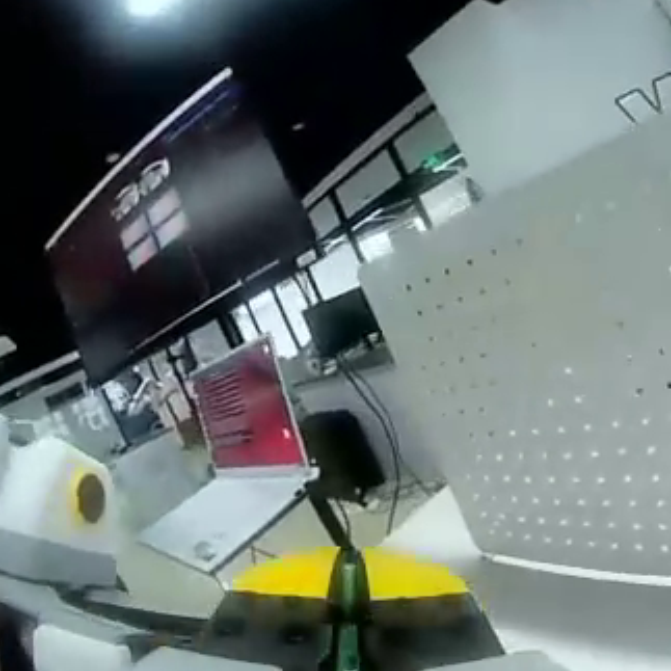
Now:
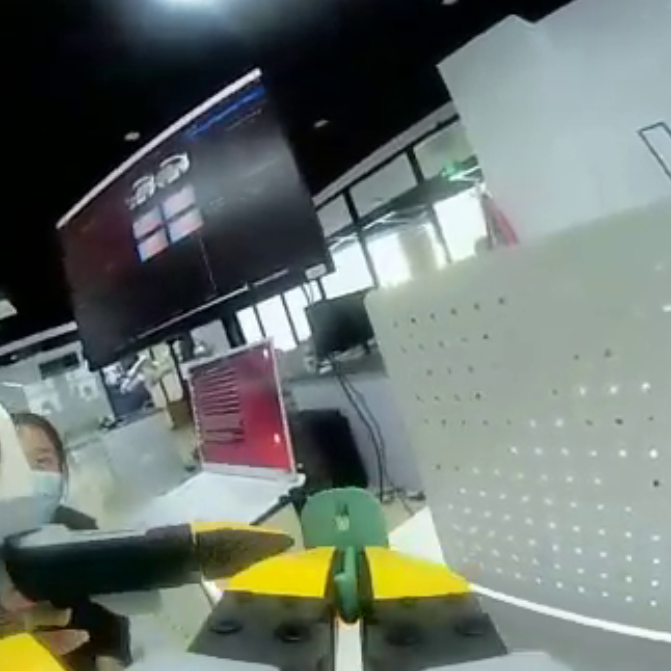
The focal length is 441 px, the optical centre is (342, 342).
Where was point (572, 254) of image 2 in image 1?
[558, 193]
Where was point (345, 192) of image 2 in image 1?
[331, 193]
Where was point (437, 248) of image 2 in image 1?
hidden
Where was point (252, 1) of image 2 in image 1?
[217, 11]
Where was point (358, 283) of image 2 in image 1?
[353, 280]
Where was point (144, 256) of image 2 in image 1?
[135, 265]
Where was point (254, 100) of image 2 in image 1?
[228, 97]
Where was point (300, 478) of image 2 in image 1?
[314, 472]
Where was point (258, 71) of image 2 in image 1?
[229, 70]
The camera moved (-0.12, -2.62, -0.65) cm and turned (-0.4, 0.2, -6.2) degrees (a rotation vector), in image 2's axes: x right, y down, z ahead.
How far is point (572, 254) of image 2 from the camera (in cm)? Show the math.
In image 1: (558, 193)
Lens distortion: too large to triangulate
Estimated depth: about 26.4 cm
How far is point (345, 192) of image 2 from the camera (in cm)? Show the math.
In image 1: (331, 193)
Lens distortion: too large to triangulate
Estimated depth: about 488.0 cm
